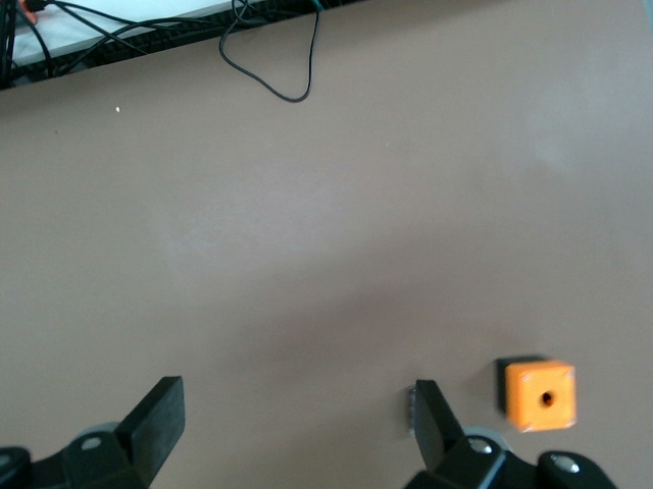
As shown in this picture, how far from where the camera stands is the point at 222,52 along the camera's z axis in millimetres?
513

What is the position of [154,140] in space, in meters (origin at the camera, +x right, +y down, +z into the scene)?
(-0.224, -0.137, 0.505)

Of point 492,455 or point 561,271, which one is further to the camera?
point 561,271

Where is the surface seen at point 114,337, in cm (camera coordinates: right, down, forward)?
(-27.5, 11.8, 50.2)

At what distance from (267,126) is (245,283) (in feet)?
0.689

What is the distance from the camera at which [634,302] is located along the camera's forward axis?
0.590m

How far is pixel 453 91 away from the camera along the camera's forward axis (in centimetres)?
55.2

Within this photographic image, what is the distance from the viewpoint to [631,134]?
0.586 meters

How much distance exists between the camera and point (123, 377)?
1.654 feet

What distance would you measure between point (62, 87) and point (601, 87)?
745mm

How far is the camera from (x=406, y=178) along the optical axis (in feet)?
1.789

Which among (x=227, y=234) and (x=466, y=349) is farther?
(x=466, y=349)

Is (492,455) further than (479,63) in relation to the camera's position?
No

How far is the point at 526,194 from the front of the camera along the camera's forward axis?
567mm

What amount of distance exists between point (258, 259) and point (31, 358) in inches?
12.15

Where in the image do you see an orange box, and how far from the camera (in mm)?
(540, 394), 506 mm

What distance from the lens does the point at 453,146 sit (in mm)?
553

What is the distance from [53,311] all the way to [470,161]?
0.587m
